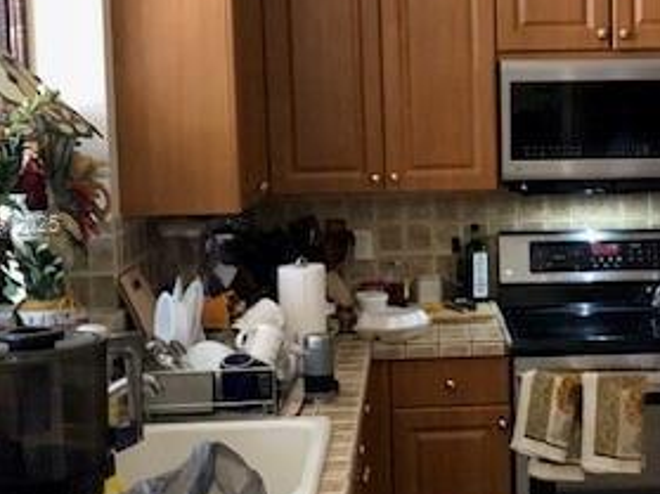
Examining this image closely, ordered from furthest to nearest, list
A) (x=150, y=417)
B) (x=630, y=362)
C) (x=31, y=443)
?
(x=630, y=362), (x=150, y=417), (x=31, y=443)

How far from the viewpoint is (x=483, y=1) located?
3584 mm

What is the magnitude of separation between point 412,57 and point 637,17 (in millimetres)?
705

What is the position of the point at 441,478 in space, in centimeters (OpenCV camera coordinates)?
(32, 67, 343)

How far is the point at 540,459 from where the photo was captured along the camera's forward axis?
3.30 m

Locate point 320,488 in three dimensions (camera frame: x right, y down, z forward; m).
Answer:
(-0.01, 0.40, 2.01)

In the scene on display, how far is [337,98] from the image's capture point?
3.66m

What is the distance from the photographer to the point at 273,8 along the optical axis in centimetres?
363

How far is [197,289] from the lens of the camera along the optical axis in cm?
287

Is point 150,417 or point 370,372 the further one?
point 370,372

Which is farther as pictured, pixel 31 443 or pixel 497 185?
pixel 497 185

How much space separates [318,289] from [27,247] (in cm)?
88

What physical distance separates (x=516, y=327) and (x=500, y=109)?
2.18 ft

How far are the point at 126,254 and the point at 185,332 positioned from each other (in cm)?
39

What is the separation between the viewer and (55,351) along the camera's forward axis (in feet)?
4.20

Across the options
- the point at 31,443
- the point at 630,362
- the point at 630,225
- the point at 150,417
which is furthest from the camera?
the point at 630,225

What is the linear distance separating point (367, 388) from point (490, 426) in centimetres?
41

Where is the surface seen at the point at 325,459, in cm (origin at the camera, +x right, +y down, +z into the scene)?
(-1, 39, 220)

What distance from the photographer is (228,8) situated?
3002mm

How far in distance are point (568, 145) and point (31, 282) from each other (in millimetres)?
1755

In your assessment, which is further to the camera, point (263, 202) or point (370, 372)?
point (263, 202)

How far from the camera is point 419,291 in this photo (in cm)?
389

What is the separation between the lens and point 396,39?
363 cm
